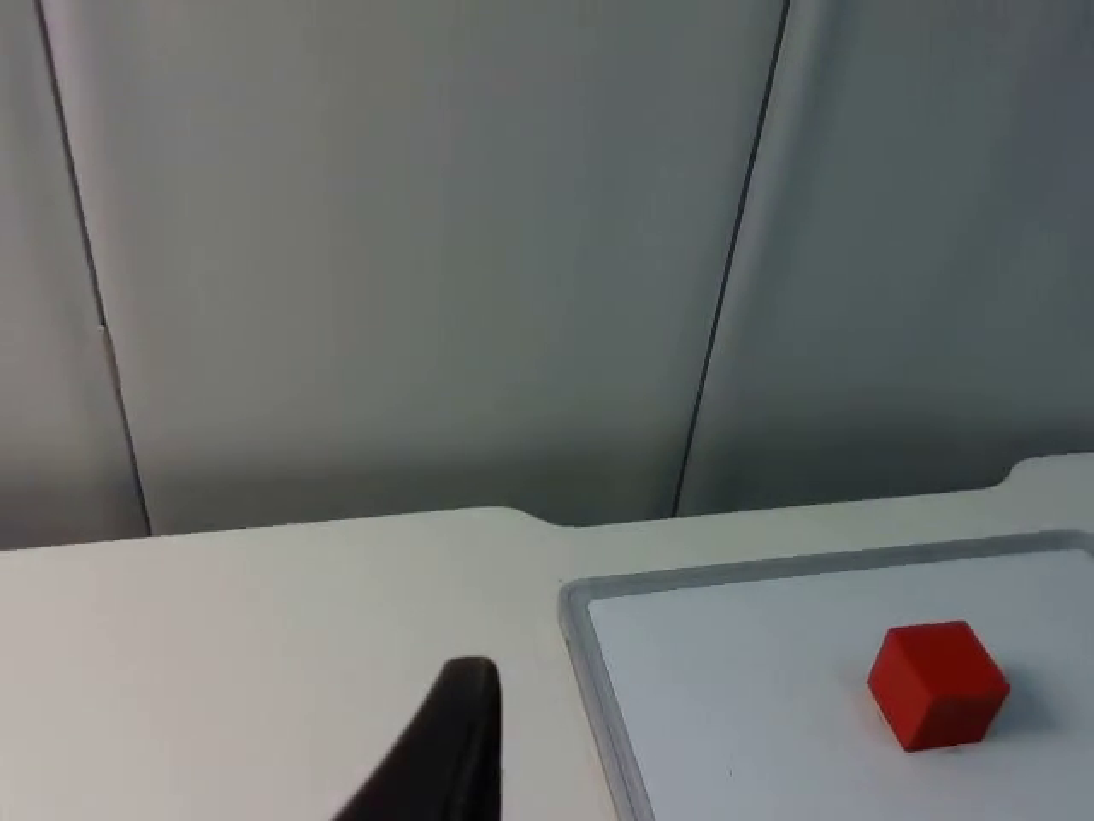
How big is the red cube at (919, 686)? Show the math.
Physical size ≈ 7.2 cm
Edges: (873, 693), (1002, 676)
Size in the image = sqrt((1002 - 873)^2 + (693 - 676)^2) = 130 px
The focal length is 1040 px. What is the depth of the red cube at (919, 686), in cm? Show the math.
Depth = focal length * physical size / size in the image = 1040 * 7.2 / 130 = 57.6 cm
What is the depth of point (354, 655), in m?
0.622
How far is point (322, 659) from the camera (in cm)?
61.9
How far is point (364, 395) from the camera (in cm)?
71.2
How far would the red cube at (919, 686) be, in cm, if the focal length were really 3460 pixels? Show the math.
Depth = focal length * physical size / size in the image = 3460 * 7.2 / 130 = 191.6 cm
